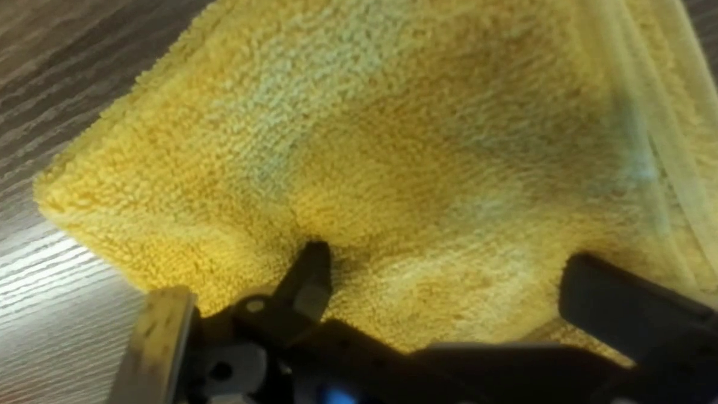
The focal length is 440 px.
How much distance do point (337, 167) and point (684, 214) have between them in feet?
0.352

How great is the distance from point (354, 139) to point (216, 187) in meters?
0.047

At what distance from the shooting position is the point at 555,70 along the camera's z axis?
4.56 inches

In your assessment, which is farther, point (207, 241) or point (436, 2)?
point (207, 241)

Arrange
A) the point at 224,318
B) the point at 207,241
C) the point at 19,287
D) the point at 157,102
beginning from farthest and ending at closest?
the point at 19,287 → the point at 207,241 → the point at 157,102 → the point at 224,318

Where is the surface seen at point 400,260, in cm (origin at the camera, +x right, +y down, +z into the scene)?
(1.4, 2.0, 15.0)

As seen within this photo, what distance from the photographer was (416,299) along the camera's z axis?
0.158 m

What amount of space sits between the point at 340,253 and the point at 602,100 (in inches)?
3.60

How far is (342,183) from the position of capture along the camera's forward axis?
13.9 centimetres

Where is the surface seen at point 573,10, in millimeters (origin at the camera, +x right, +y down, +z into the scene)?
(54, -48, 109)

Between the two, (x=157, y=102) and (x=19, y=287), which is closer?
(x=157, y=102)

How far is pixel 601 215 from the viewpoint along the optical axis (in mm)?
136

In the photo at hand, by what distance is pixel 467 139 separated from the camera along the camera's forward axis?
128 mm

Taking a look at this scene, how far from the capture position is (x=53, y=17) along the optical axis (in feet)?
0.431

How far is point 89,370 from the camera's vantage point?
0.220 metres

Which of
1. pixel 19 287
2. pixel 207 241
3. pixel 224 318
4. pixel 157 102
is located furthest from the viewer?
pixel 19 287

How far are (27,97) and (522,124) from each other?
0.156m

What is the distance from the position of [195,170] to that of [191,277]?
4.5 cm

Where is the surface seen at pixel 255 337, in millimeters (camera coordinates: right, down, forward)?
(-24, 31, 103)

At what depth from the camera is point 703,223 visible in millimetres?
134

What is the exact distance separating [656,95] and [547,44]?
35 mm

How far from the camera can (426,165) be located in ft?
0.437

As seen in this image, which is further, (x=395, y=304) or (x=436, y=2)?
(x=395, y=304)
